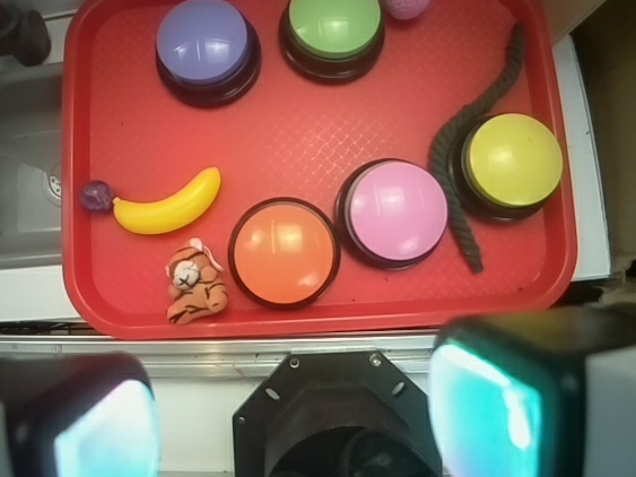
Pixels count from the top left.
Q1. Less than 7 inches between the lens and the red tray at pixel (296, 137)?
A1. no

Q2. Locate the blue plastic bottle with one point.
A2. I can't see the blue plastic bottle here.

